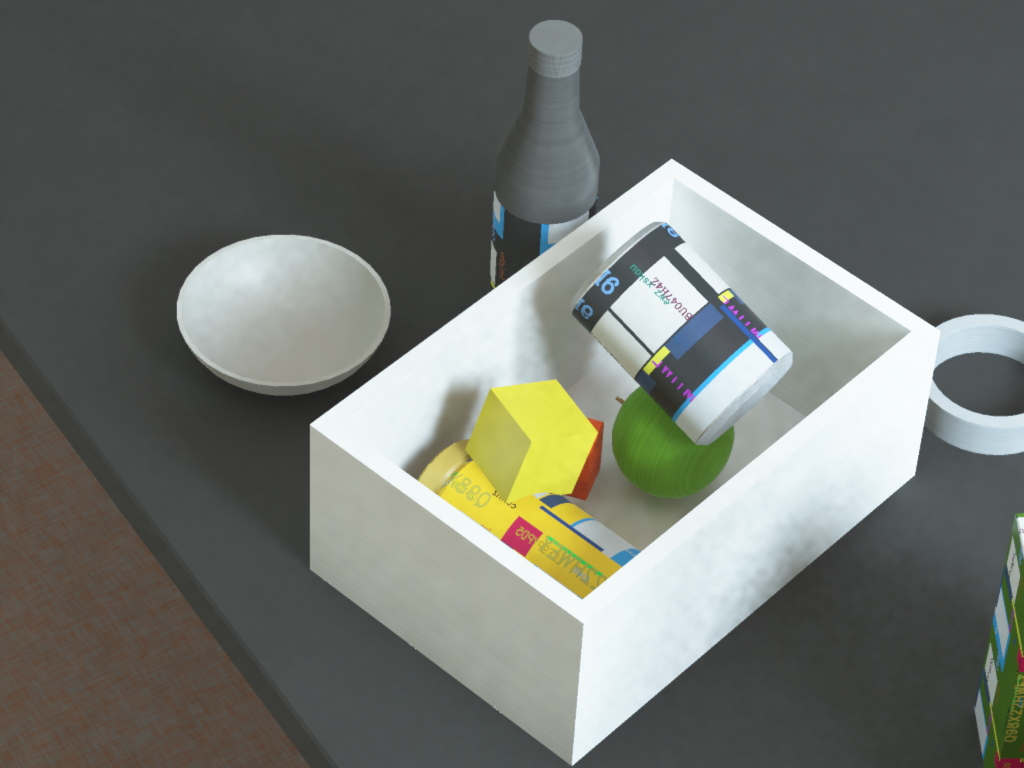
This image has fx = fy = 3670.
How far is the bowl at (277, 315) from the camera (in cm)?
216.4
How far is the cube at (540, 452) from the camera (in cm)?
214.6
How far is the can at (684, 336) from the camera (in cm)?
203.1
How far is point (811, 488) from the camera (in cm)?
203.7
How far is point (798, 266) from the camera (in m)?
2.099
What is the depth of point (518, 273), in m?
2.077
